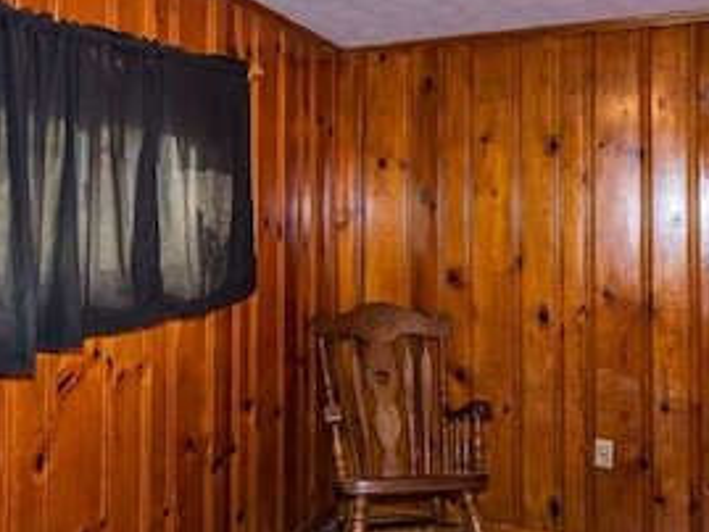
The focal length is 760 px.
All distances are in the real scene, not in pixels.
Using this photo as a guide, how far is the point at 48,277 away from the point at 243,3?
1.45 meters

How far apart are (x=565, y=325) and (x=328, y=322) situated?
3.45 feet

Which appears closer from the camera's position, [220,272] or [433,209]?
[220,272]

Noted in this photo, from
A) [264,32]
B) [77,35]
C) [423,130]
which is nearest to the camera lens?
[77,35]

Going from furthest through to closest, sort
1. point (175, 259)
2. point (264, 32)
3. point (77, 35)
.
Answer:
point (264, 32) > point (175, 259) > point (77, 35)

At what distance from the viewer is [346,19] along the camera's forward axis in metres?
3.24

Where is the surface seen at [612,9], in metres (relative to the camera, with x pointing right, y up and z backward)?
(1.05, 1.05, -3.07)

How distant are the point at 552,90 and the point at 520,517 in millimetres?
1929

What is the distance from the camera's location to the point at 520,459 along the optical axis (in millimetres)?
3552

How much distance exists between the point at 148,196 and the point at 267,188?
874 millimetres

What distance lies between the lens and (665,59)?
322cm

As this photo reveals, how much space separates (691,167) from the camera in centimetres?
320

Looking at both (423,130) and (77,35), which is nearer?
(77,35)

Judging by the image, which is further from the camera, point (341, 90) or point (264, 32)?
point (341, 90)

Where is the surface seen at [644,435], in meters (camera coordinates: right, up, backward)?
(1.23, -0.71, -3.34)

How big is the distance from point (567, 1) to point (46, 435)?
2.42 metres

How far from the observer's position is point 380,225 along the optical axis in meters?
3.75

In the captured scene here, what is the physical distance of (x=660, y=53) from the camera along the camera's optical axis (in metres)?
3.22

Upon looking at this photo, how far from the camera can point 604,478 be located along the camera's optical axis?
341 centimetres

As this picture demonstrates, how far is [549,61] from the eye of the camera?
3396mm

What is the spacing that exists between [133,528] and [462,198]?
202 cm

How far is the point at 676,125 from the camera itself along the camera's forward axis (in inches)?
126

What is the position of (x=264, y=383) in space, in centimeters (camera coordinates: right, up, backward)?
(-37, -48, -318)
